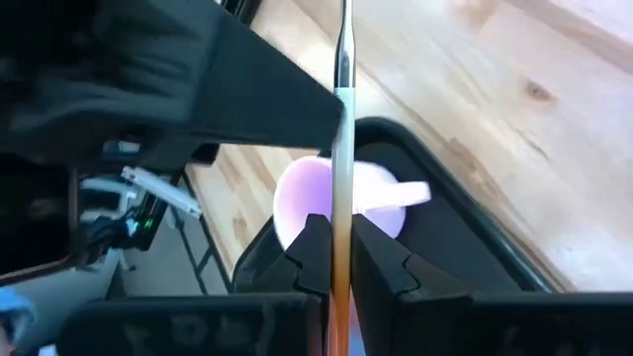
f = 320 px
Input: Guess how far the surface at (398,189) is from the lens. Answer in m.
Output: 0.217 meters
Input: Guess how far the surface at (20,180) is from the lens. Answer in m.
Output: 0.106 meters
Input: Guess how far the surface at (328,103) is from the lens. Answer in m.
Output: 0.081 meters
Input: Guess how far the surface at (192,44) is from the lens. Answer in m.
Output: 0.075 meters
Input: Guess how far the surface at (90,31) is from the lens. Answer in m.
Output: 0.077 meters
